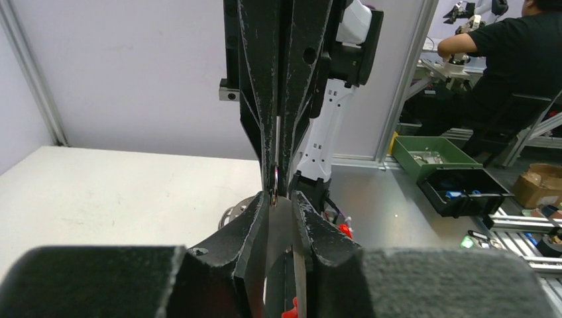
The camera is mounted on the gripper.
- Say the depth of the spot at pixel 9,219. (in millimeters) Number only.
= 608
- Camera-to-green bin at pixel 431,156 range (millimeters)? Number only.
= 959
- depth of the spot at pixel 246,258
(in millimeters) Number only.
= 68
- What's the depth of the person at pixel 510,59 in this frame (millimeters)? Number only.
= 1396
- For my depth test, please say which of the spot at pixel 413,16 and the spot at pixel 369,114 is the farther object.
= spot at pixel 369,114
